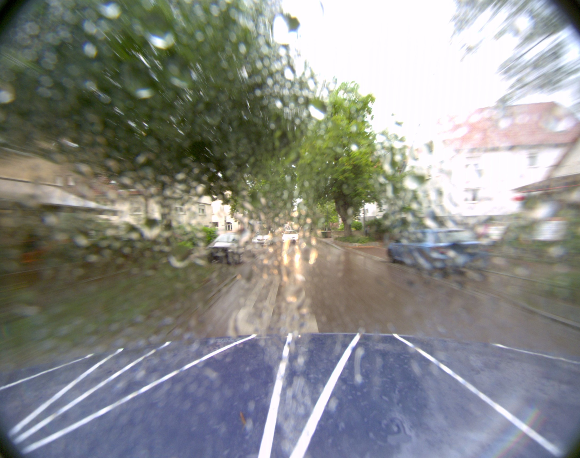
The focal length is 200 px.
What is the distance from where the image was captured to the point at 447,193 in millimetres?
16734

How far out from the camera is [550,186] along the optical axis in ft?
28.3

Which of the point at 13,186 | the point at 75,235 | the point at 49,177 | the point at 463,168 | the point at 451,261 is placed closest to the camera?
the point at 451,261

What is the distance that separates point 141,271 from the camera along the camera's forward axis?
801cm

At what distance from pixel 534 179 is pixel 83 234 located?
29.5 m

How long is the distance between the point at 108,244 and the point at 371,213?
109 ft

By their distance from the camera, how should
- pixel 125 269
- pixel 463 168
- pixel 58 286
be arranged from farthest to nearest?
pixel 463 168 > pixel 125 269 > pixel 58 286

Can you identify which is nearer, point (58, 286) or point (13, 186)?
point (58, 286)

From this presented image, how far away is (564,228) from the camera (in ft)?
22.9

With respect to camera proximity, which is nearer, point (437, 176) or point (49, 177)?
point (49, 177)

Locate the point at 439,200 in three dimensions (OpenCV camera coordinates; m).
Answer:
(13.05, -2.68, 17.89)

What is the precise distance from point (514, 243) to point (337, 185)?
926 cm

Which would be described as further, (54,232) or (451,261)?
(54,232)

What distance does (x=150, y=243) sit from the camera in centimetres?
790

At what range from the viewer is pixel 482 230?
9.59 metres

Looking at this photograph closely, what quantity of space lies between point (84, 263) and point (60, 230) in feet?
15.8

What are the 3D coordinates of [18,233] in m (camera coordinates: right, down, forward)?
(-11.84, 0.11, 8.83)

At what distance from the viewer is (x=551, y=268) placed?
6748mm

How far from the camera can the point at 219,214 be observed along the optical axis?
4067 centimetres

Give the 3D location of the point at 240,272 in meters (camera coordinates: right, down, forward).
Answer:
(-2.02, 1.64, 8.13)

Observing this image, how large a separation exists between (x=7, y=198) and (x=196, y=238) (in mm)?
11827

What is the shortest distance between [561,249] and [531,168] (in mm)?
13771

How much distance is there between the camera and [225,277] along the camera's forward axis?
21.7ft
